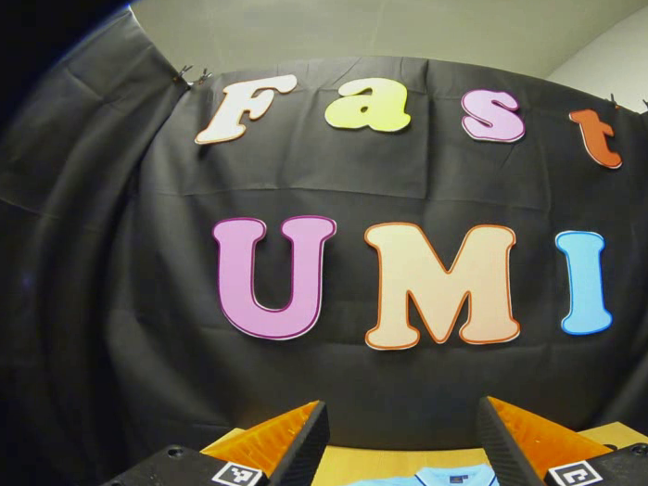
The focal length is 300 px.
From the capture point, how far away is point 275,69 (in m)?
0.943

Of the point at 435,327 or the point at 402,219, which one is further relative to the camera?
the point at 402,219

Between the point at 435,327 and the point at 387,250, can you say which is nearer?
the point at 435,327

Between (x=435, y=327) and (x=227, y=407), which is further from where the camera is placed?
(x=227, y=407)

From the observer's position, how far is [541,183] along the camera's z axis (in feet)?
1.888

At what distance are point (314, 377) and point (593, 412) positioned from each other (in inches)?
28.29

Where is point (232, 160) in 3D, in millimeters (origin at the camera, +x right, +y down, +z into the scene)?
(-274, -265, 798)

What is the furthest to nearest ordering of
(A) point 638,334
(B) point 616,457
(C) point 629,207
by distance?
1. (C) point 629,207
2. (A) point 638,334
3. (B) point 616,457

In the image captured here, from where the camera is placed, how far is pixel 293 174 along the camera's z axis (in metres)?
0.735

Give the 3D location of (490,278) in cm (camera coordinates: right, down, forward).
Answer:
(34.1, 8.0, 53.5)

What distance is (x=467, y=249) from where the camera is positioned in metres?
0.569

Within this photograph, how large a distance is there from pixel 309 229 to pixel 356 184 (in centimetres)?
17.0

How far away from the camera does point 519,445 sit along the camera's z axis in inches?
2.65

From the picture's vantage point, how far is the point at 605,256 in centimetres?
46.0

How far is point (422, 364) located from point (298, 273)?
341 mm

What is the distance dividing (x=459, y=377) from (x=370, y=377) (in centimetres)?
19.0

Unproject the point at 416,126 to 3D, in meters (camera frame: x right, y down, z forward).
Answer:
(0.227, -0.366, 0.722)

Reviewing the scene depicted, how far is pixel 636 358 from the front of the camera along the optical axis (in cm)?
36.7

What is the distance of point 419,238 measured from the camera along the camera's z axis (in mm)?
602

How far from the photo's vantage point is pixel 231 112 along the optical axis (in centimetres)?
89.5

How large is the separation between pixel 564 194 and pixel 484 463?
0.760 meters

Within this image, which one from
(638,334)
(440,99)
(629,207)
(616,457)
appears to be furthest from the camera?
(440,99)

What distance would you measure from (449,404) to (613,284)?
1.697ft
